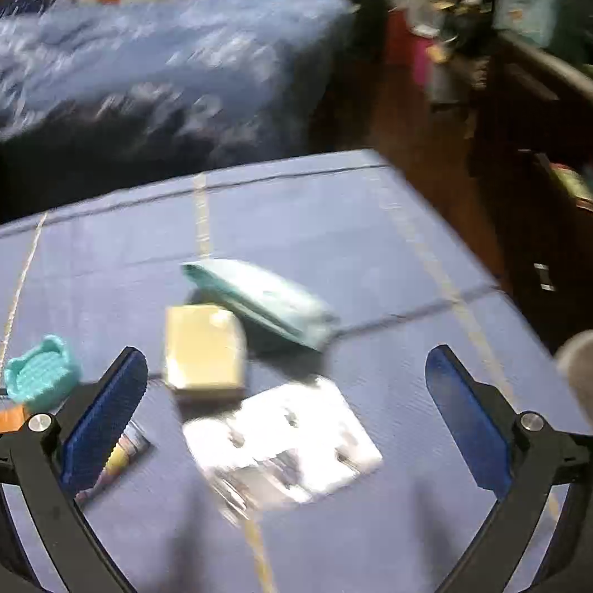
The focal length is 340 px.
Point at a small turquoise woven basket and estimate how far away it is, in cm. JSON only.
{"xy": [39, 374], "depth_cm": 15.5}
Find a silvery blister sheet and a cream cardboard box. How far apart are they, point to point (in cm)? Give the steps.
Silvery blister sheet: at (284, 440), depth ≈ 15.0 cm
Cream cardboard box: at (204, 353), depth ≈ 16.3 cm
Difference in the image plane ≈ 5.8 cm
Depth difference = 16.3 - 15.0 = 1.3 cm
Total distance = √(difference in the image plane² + depth difference²) = √(5.8² + 1.3²) = 5.9 cm
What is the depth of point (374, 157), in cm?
33.9
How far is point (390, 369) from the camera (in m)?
0.179
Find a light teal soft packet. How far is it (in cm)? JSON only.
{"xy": [260, 299], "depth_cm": 17.8}
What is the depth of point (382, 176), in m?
0.314
